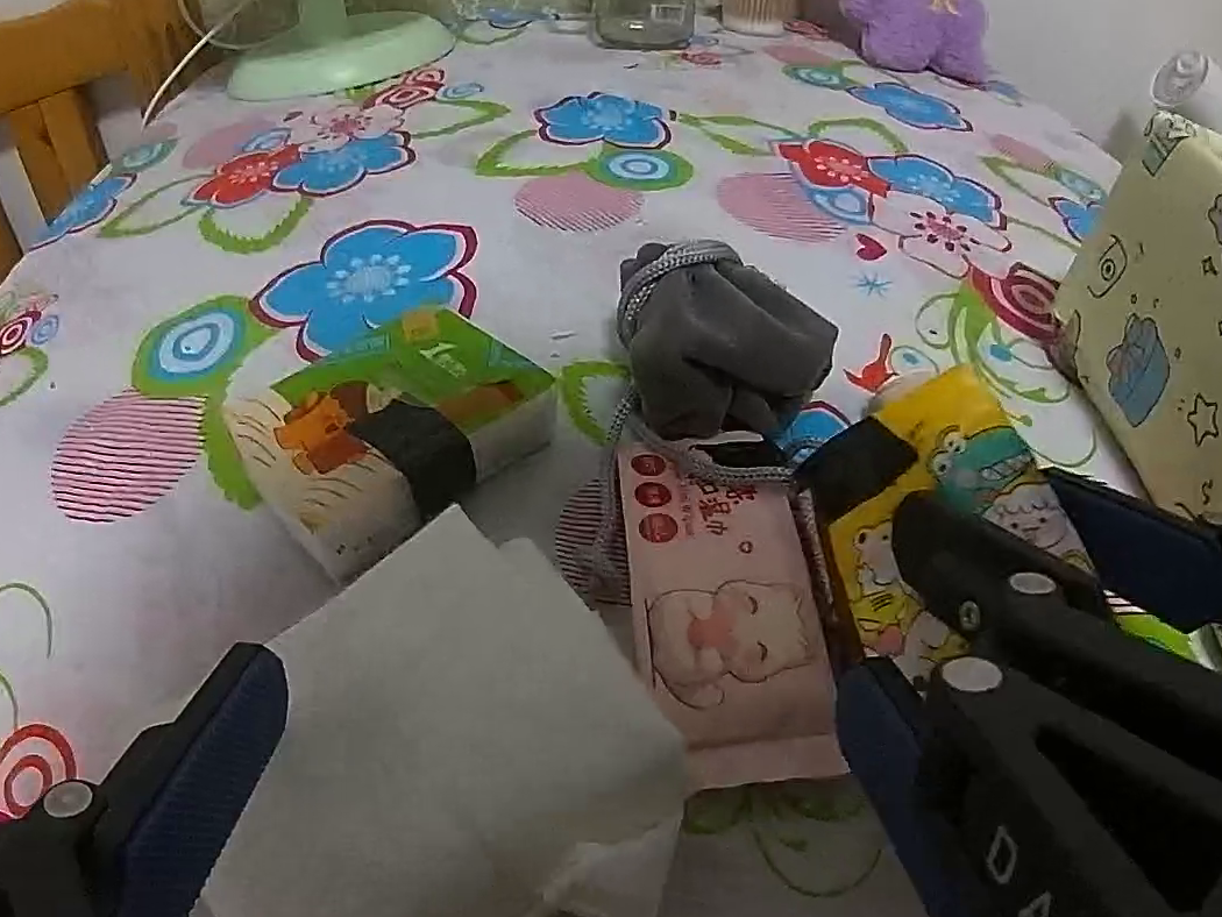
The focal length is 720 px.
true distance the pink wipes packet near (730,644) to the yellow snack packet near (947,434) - 6 cm
